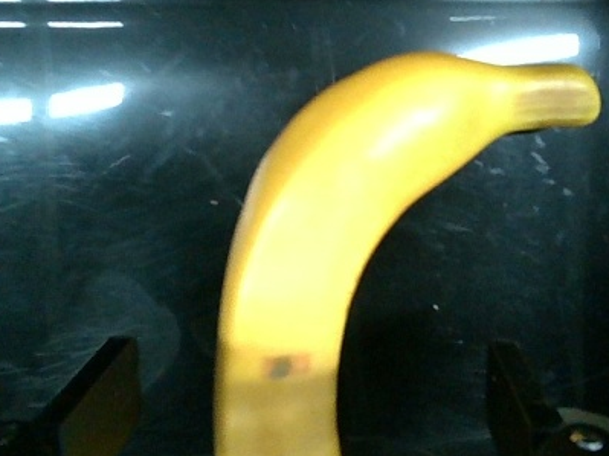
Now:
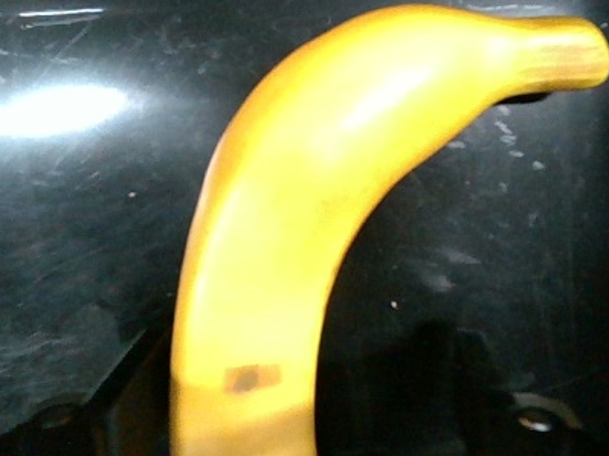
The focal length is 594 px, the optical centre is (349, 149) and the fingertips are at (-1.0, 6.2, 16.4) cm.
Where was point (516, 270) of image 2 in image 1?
[544, 282]
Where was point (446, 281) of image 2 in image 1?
[480, 290]
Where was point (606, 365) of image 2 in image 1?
out of view
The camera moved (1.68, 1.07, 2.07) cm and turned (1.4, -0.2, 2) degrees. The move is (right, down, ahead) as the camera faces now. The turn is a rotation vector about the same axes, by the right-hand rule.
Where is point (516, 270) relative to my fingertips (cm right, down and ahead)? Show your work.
Same point in image 1: (544, 282)
Lens distortion: small
With the camera's turn undone = (544, 282) rotated by (-1.4, 0.2, -2) degrees = (552, 291)
Disparity in x = 552 - 516 = 36 px
Pixels from centre = 552 - 349 = 203 px
Depth = (focal length * move right - pixels from centre * move ahead) / disparity = (594 * 1.68 - 203 * 2.07) / 36 = (997.92 - 420.21) / 36 = 577.71 / 36 = 16.0 cm
Right of the camera = (x - centre x) * depth / focal length = (516 - 349) * 16.0 / 594 = 4.5 cm
Down from the camera = (y - centre y) * depth / focal length = (270 - 149) * 16.0 / 594 = 3.3 cm
Offset = (right, down, depth) - fingertips = (4.5, 3.3, 16.0) - (-1.0, 6.2, 16.4) = (5.5, -2.9, -0.4) cm
If I closed now, would that point be between the fingertips? no
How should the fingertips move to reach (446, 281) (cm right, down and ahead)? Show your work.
Same point in image 1: (480, 290)
Lens distortion: small
With the camera's turn undone = (480, 290) rotated by (-1.4, 0.2, -2) degrees = (488, 301)
Disparity in x = 488 - 446 = 42 px
Pixels from centre = 488 - 349 = 139 px
Depth = (focal length * move right - pixels from centre * move ahead) / disparity = (594 * 1.68 - 139 * 2.07) / 42 = (997.92 - 287.73) / 42 = 710.19 / 42 = 16.9 cm
Right of the camera = (x - centre x) * depth / focal length = (446 - 349) * 16.9 / 594 = 2.8 cm
Down from the camera = (y - centre y) * depth / focal length = (281 - 149) * 16.9 / 594 = 3.8 cm
Offset = (right, down, depth) - fingertips = (2.8, 3.8, 16.9) - (-1.0, 6.2, 16.4) = (3.8, -2.4, 0.5) cm
If I closed now, would that point be between the fingertips? no
